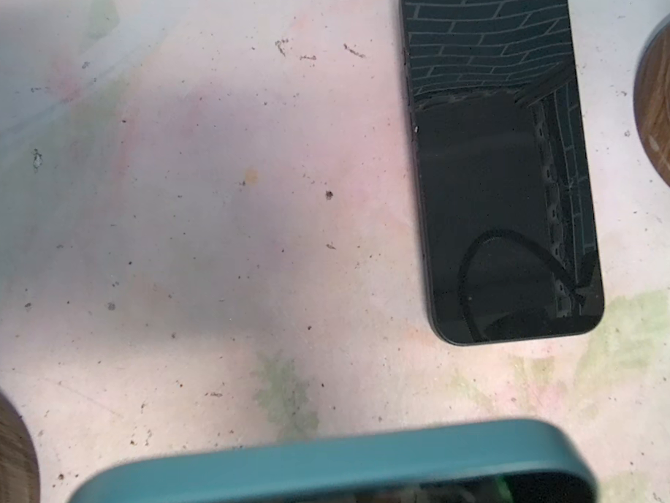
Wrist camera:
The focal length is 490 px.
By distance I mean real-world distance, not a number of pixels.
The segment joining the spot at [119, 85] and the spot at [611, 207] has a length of 0.214 metres.
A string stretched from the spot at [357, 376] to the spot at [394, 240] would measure 0.053 metres.
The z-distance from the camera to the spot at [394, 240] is 0.203 metres.
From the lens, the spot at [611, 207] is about 0.214 metres away.
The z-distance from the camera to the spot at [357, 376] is 0.195 metres.
